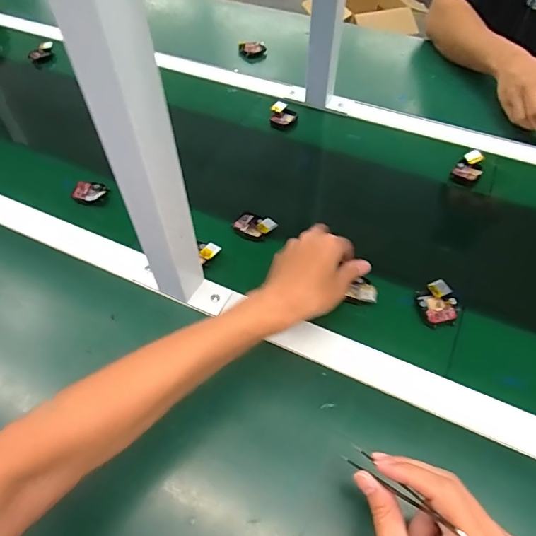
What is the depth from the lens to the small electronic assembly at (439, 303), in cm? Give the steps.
Opposite edges: (429, 283), (451, 324)
Actual size across the line of sight ~ 5.4 cm
Apparent size = sqrt((451 - 429)**2 + (324 - 283)**2) = 47 px
Focal length ~ 420 px
Distance from the camera = focal length * actual size / apparent size = 420 * 5.4 / 47 = 48.3 cm
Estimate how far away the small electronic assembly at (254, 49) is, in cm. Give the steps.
Opposite edges: (238, 50), (266, 50)
Actual size across the line of sight ~ 5.7 cm
Apparent size = 266 - 238 = 28 px
Distance from the camera = focal length * actual size / apparent size = 420 * 5.7 / 28 = 85.5 cm
